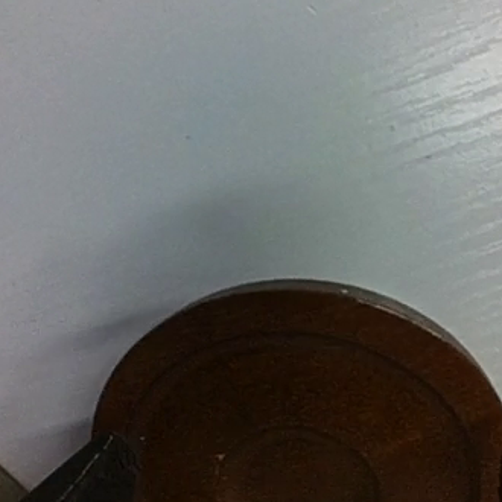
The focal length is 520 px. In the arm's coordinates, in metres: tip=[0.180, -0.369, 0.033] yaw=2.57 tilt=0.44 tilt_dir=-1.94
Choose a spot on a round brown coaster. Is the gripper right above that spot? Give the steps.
Round brown coaster: pixel (320, 431)
Going straight down, the gripper lands at: (326, 426)
Error right in the image ≈ -0.002 m
Error up in the image ≈ -0.001 m
Image right, in the arm's axes = (cos(yaw), sin(yaw)) = (cos(2.57), sin(2.57)) = (-0.841, 0.541)
Image up, in the arm's axes = (-sin(yaw), cos(yaw)) = (-0.541, -0.841)
Move = error right · image right + error up · image up = -0.002 · (-0.841, 0.541) + (-0.001) · (-0.541, -0.841) = (0.002, 0.000) m
New position = tip + move = (0.180, -0.369) + (0.002, 0.000) = (0.182, -0.369) m
Length of the move = √(0.002² + 0.000²) = 0.002 m
Lined up (within 0.02 m)? 0.002 < 0.02, so yes
